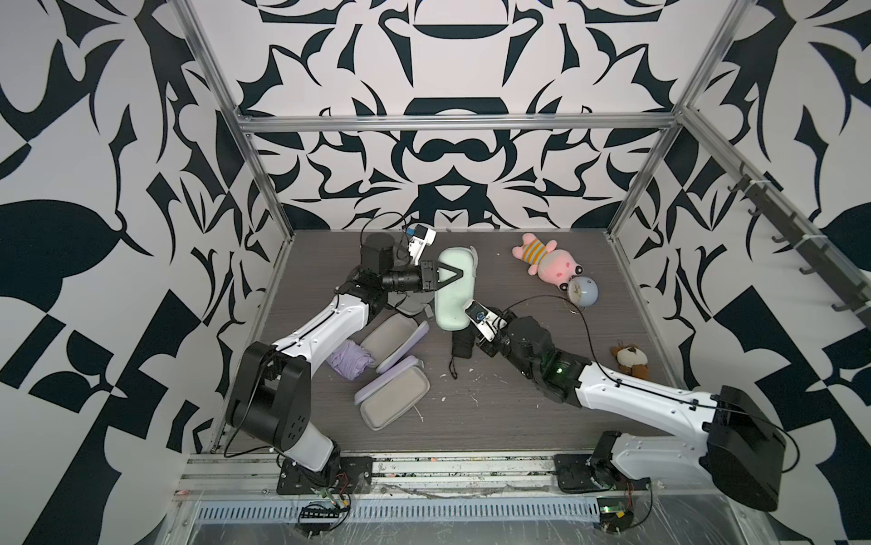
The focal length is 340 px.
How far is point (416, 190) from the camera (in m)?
1.144
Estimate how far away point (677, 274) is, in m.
0.957
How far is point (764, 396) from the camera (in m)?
0.703
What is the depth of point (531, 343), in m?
0.585
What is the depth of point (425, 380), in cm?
87.4
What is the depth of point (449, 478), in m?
0.755
